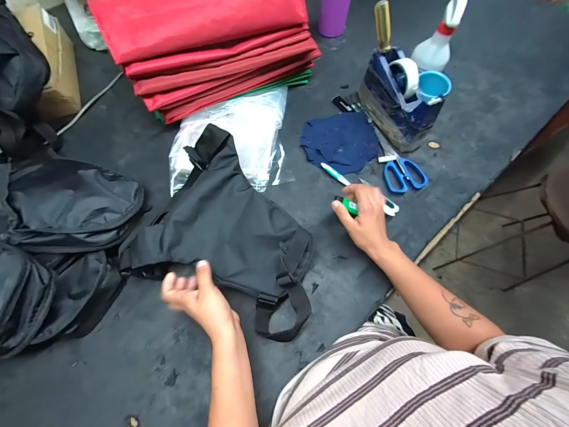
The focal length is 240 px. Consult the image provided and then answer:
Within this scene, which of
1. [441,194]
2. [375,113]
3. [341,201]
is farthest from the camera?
[375,113]

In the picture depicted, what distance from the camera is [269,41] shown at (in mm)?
502

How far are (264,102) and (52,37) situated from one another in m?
0.528

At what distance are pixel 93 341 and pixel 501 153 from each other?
2.937ft

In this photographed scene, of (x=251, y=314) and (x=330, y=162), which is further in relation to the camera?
(x=330, y=162)

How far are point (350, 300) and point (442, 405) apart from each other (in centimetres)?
22.9

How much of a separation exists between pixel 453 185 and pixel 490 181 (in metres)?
0.090

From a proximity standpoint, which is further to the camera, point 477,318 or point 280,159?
point 280,159

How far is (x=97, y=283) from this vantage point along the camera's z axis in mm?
379

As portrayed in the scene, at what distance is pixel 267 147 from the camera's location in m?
0.537

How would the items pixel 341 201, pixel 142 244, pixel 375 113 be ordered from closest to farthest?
pixel 142 244 → pixel 341 201 → pixel 375 113

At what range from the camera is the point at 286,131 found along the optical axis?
566 mm

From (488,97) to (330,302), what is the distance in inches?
25.26

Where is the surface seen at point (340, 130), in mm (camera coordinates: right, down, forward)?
(131, -194, 559)

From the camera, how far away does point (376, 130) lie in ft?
1.839

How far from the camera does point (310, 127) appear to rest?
1.862 ft

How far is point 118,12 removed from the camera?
1.297 ft

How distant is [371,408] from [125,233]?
442 mm

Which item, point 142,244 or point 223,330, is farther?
point 142,244

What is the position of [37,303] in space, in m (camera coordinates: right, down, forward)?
(-0.364, 0.132, 0.353)

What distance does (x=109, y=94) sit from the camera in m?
0.600

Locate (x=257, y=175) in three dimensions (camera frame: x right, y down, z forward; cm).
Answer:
(-5.6, -8.1, 50.6)

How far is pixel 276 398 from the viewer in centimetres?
36.0
